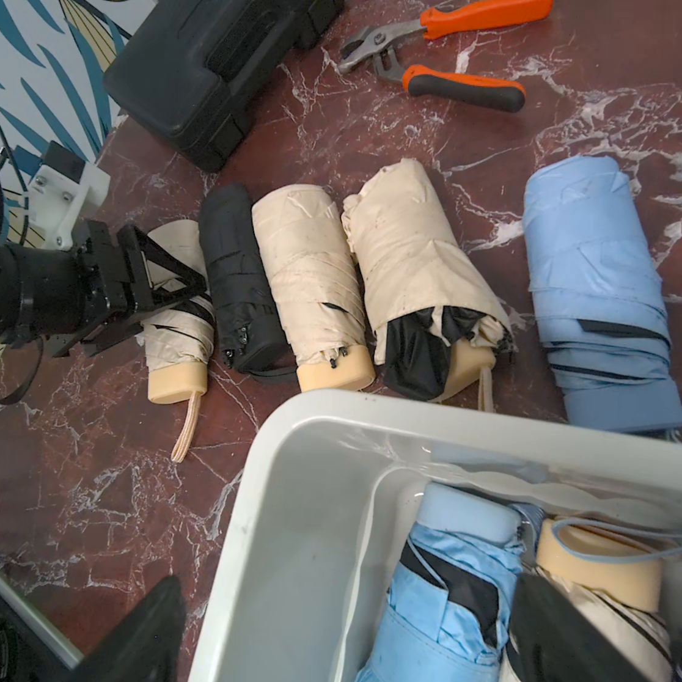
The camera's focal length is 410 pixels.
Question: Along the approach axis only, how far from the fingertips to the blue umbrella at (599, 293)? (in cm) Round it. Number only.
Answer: 16

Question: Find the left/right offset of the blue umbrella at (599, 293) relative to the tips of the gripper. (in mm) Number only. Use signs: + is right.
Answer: 137

